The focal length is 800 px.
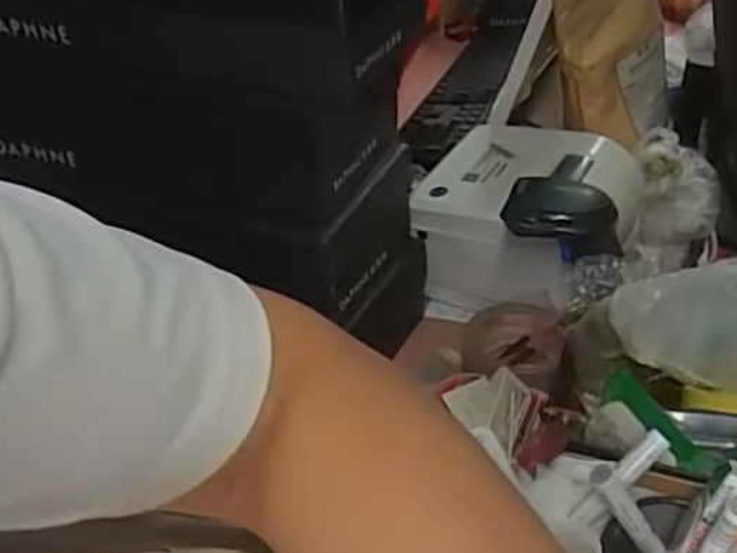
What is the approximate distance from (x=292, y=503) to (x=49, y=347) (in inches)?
3.84

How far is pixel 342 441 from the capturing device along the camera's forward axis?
10.86 inches

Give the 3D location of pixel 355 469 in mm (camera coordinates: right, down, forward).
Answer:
(-3, 66, 276)

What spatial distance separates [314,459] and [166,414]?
55 mm

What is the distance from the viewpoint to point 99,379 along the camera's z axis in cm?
23.5

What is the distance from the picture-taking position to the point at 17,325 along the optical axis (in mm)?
225

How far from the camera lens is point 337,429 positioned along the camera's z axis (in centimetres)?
27.6

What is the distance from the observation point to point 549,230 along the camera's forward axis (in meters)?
0.594

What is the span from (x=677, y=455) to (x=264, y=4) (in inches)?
15.53

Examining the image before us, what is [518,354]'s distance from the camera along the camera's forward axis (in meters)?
0.706

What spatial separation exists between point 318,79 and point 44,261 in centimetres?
38.4

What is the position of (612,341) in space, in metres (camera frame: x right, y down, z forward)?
(0.186, 0.049, 0.588)

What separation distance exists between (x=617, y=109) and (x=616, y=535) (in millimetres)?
546

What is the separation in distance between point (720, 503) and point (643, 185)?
1.495ft

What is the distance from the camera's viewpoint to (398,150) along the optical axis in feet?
2.359

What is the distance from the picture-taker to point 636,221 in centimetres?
81.1

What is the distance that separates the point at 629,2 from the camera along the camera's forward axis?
863 millimetres

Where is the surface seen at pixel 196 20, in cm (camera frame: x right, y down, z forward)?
(-10.8, -16.9, 57.3)
